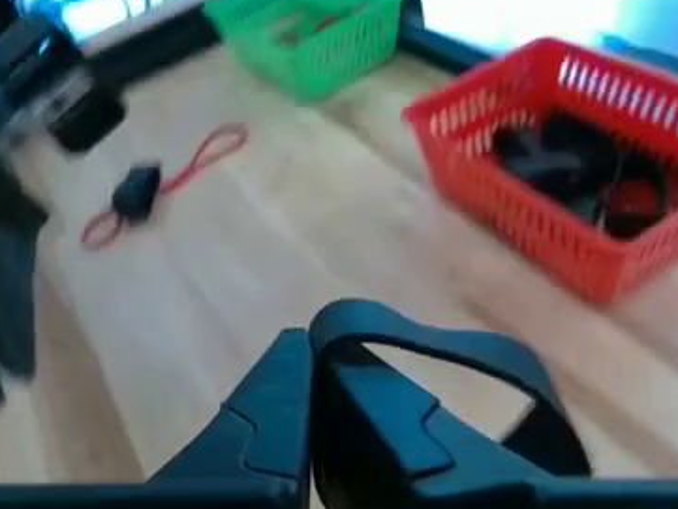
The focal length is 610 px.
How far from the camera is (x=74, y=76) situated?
215mm

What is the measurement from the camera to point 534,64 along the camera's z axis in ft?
1.267

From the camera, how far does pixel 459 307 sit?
0.323 m

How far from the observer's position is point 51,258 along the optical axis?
40.8 centimetres

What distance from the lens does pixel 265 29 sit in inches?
22.40

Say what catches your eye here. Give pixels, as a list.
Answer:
- black rubber band (476,354)

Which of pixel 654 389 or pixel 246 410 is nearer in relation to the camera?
pixel 246 410

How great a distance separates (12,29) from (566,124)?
11.98 inches

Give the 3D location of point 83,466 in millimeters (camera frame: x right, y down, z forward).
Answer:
(-127, 105, 288)

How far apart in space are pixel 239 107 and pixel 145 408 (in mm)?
283

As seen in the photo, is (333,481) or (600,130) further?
(600,130)

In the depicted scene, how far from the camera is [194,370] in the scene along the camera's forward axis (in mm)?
320

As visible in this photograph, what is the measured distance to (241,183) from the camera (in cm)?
42.9

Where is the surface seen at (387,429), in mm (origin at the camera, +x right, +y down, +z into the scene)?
(5, 19, 69)

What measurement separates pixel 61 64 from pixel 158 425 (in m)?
0.180

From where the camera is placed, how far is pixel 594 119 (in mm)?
375

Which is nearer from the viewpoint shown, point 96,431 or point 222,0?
point 96,431

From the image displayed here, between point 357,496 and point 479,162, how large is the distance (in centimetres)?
25.8
